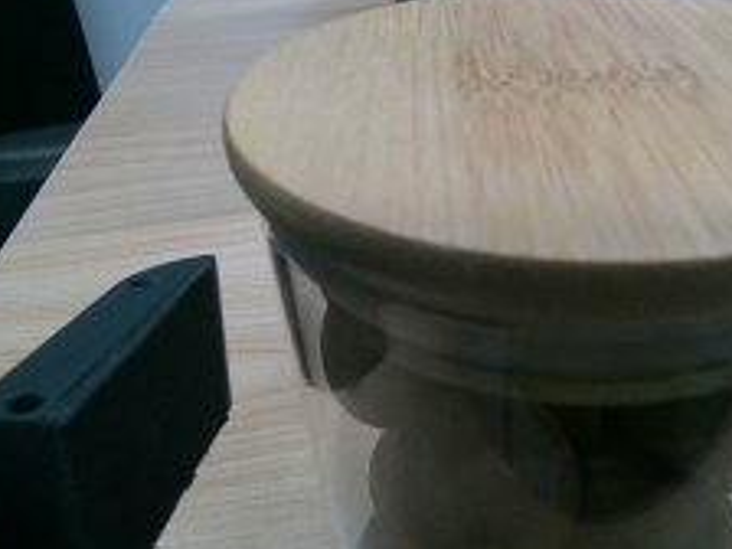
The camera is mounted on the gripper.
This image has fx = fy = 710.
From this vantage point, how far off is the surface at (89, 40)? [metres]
1.64 metres
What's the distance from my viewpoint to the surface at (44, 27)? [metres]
1.44 metres
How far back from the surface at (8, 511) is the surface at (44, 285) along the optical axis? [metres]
0.15 metres
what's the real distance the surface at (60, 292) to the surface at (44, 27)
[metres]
1.42 metres
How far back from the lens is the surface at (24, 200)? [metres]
1.55 metres
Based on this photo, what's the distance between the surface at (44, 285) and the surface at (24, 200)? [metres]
1.47 metres
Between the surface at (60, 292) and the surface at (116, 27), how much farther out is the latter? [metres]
1.41 metres
